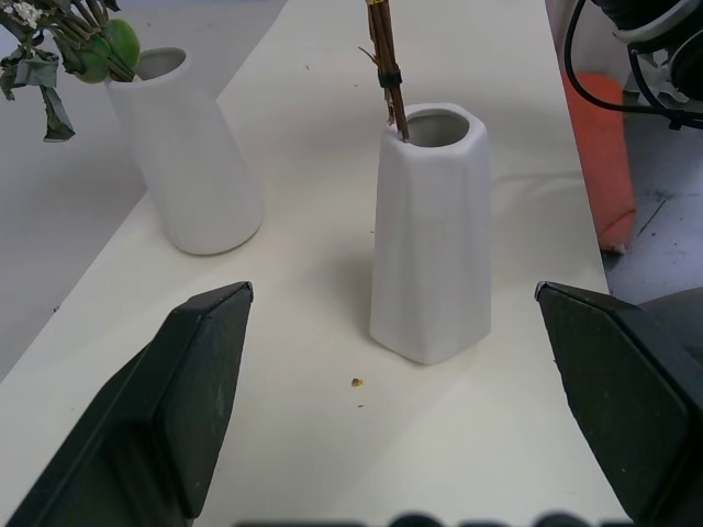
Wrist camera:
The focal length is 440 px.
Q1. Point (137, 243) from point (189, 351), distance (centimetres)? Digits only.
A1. 29.2

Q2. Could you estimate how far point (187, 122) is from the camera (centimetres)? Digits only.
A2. 24.4

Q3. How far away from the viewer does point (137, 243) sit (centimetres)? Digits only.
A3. 32.5

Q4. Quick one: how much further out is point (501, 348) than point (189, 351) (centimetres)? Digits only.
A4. 18.1

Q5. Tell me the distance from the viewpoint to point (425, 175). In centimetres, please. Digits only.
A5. 17.2

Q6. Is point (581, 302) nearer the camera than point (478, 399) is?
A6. Yes.

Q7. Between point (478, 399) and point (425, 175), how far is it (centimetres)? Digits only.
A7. 12.9

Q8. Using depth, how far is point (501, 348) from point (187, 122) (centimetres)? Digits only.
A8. 22.1

